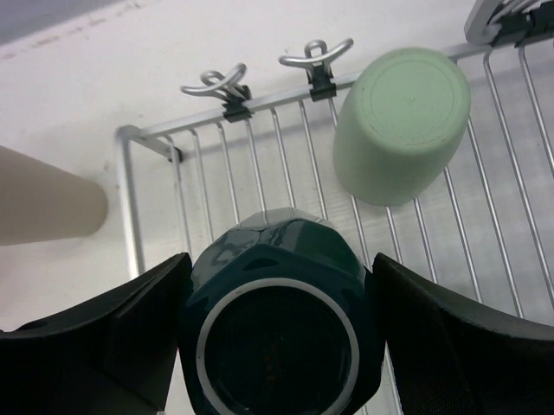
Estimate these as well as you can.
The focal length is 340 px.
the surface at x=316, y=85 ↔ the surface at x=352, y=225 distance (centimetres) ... 12.4
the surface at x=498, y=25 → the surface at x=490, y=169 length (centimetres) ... 11.7
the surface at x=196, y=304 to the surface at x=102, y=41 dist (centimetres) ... 39.5
